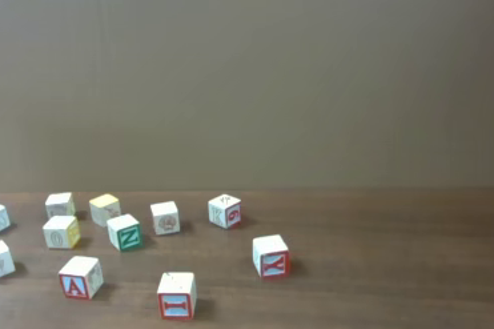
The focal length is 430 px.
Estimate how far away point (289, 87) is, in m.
0.557
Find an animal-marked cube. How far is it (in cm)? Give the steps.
Pixel: (177, 284)
Endpoints: (177, 272), (177, 319)
Size in pixels = 319 - 272 = 47 px
Real size: about 4.1 cm
Distance from the camera = focal length * real size / size in pixels = 430 * 4.1 / 47 = 37.5 cm
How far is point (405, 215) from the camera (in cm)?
52.1
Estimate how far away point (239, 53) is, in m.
0.547
